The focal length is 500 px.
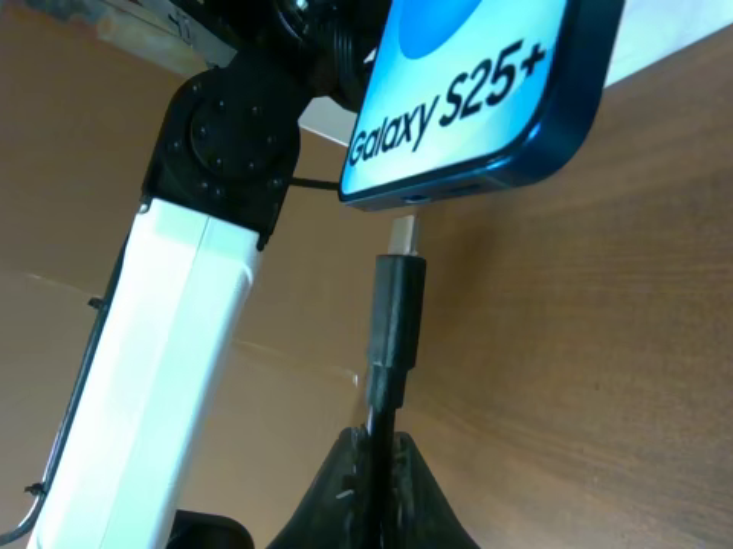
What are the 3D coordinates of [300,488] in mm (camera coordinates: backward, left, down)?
(-841, 111, 363)

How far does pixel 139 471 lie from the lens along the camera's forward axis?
229 mm

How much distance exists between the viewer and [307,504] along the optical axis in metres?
0.066

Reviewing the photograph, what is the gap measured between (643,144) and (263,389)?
65.3 cm

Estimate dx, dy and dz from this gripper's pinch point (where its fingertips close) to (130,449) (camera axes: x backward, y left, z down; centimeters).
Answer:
(-13.2, 11.0, 4.5)

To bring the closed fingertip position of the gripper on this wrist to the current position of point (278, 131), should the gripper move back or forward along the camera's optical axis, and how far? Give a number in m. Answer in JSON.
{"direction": "forward", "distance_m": 0.127}

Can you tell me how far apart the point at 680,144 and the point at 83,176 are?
797 mm

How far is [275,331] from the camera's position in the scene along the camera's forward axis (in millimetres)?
844

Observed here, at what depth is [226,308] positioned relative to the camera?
232 mm

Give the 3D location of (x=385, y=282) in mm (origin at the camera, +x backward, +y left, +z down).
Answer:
(-92, -4, 2)

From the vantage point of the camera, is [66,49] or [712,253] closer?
[712,253]

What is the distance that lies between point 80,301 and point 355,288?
17.04 inches

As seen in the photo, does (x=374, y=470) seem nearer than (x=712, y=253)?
Yes

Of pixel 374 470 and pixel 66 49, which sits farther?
pixel 66 49

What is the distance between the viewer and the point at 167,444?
232 millimetres

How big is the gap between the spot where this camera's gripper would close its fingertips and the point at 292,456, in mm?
804

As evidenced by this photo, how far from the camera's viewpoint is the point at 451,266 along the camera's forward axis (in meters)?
0.763

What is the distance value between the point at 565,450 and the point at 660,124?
1.052ft

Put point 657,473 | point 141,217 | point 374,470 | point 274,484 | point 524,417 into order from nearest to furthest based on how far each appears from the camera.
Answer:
1. point 374,470
2. point 141,217
3. point 657,473
4. point 524,417
5. point 274,484

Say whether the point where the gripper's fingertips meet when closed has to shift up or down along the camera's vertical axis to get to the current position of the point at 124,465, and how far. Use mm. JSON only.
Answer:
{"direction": "down", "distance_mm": 52}

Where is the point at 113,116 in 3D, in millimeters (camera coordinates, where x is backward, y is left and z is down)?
(-797, 402, -252)

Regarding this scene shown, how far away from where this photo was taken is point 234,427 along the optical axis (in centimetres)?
81.1

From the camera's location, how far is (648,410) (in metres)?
0.373

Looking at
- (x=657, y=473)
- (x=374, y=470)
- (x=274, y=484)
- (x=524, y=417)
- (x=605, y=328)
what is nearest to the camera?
(x=374, y=470)

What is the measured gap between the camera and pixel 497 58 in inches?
3.06

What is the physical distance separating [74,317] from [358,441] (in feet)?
2.606

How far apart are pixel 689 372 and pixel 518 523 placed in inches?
8.38
